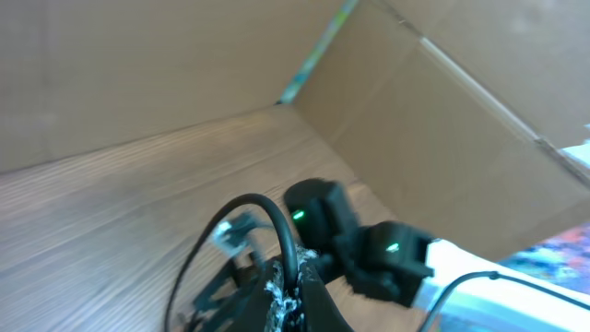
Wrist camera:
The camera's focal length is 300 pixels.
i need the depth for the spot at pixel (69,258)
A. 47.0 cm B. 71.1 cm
A
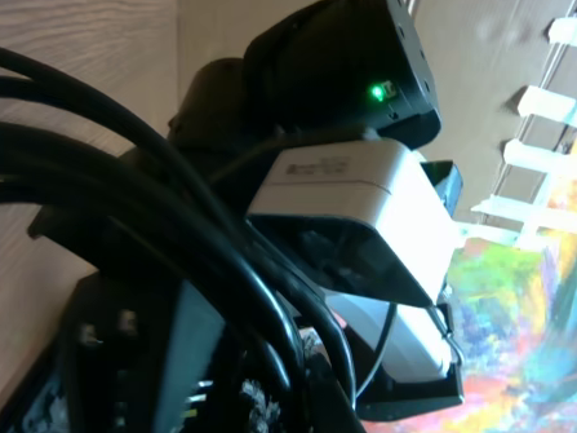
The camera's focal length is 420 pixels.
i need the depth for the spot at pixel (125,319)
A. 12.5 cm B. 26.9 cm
A
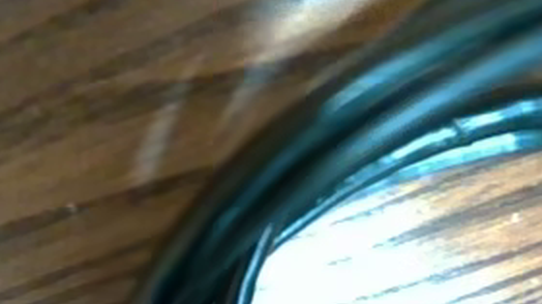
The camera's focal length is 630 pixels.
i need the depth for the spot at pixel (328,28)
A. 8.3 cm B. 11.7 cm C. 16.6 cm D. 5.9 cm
A
